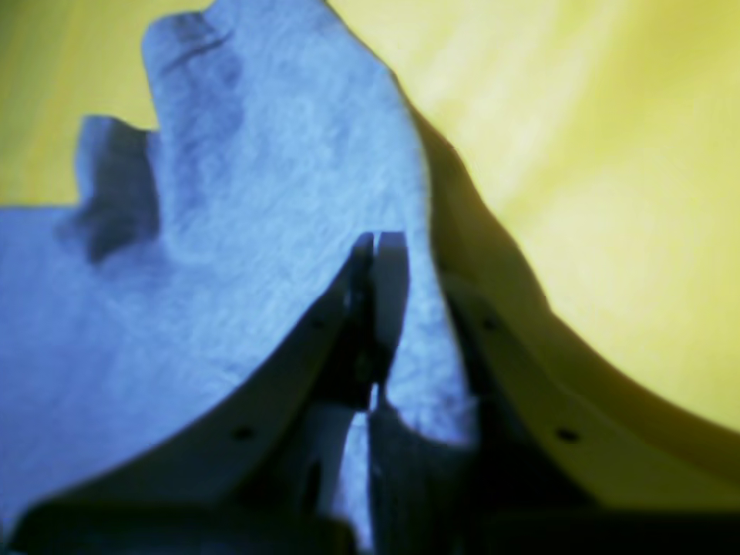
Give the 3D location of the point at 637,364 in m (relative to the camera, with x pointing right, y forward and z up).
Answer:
(0.056, 0.084, -0.018)

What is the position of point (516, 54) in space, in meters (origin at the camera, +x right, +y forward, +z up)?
(0.038, 0.107, 0.058)

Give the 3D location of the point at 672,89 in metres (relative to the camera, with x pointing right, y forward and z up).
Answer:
(0.063, 0.084, 0.040)

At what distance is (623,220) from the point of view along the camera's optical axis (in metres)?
0.09

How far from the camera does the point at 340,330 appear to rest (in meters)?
0.09

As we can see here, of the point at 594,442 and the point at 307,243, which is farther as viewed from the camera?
the point at 307,243

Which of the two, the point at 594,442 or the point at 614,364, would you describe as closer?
the point at 594,442

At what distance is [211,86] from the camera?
0.600ft

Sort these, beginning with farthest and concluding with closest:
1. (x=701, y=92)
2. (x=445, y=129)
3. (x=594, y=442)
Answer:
(x=445, y=129) → (x=701, y=92) → (x=594, y=442)

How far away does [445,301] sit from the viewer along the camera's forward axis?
9.4cm

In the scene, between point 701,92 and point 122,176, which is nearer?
point 701,92

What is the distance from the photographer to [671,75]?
8.4cm

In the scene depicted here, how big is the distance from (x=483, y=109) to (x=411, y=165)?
0.02m

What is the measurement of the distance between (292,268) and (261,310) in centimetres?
2.1

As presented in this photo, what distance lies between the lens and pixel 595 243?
9.1cm

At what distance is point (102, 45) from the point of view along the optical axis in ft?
0.95

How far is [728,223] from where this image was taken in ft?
0.25

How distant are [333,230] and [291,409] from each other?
83mm

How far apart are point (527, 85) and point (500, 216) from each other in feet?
0.11

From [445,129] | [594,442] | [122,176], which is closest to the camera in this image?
[594,442]

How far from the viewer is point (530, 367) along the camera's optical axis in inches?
2.94

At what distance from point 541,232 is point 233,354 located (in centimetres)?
12.0

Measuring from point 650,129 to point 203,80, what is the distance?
0.17 m
